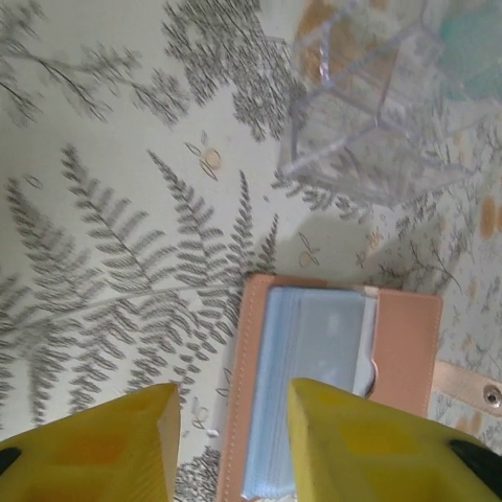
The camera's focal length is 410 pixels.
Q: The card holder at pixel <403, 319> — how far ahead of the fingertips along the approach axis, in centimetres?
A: 13.1 cm.
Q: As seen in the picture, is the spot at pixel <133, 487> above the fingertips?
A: No.
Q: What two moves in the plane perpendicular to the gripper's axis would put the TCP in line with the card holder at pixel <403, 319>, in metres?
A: Right 0.103 m; down 0.070 m.
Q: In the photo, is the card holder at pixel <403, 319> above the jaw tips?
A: Yes.
